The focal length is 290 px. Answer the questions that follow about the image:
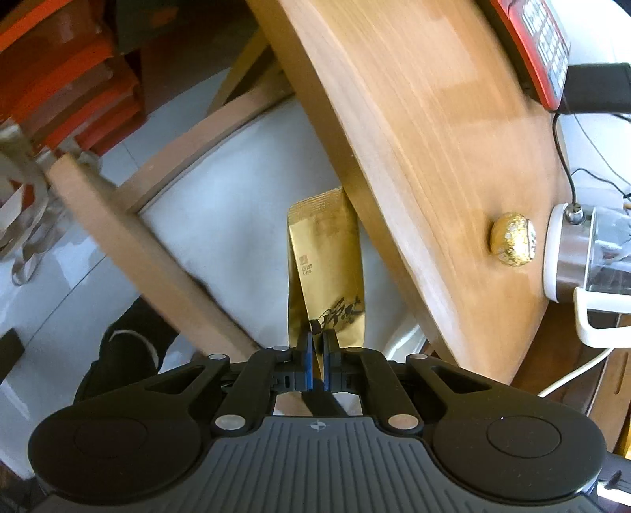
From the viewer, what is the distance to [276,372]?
0.095 m

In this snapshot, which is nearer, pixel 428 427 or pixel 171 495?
pixel 171 495

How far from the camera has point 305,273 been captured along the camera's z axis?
0.126 meters

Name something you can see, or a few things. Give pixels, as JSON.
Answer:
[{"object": "gold foil pouch", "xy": [329, 261]}, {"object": "white-lined open drawer", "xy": [237, 205]}]

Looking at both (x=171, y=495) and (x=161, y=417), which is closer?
(x=171, y=495)

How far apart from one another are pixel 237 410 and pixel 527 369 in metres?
0.445

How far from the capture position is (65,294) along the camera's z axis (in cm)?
58.2

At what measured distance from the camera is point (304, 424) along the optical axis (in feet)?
0.194

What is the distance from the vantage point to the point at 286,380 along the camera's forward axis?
99 millimetres

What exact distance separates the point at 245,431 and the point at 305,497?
0.88 inches

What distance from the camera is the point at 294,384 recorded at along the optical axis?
0.098 metres

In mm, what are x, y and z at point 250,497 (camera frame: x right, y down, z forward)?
(-11, 40, 38)

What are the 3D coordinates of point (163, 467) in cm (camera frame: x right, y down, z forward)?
(-2.9, 3.9, 4.1)

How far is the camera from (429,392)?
0.243ft

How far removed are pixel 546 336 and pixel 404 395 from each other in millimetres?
437

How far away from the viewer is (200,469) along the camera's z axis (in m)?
0.043

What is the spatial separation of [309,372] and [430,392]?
45 mm
